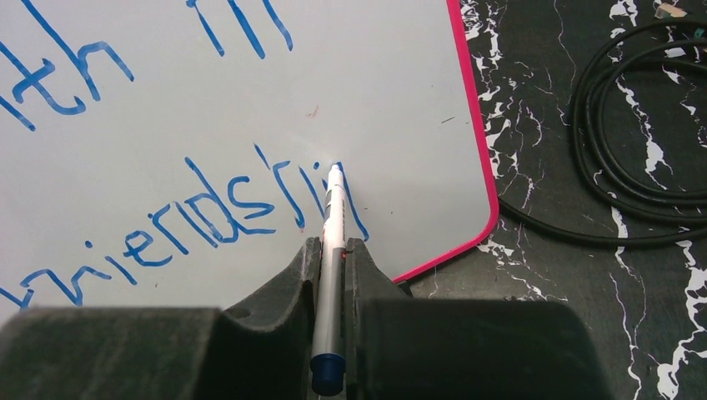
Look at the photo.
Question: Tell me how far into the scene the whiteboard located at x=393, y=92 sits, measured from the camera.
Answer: 0.183 m.

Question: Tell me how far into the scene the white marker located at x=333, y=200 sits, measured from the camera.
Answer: 0.169 m.

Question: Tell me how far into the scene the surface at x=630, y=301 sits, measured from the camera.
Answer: 0.241 m.

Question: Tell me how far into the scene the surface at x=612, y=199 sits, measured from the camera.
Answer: 0.264 m.

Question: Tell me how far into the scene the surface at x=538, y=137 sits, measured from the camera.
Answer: 0.300 m.

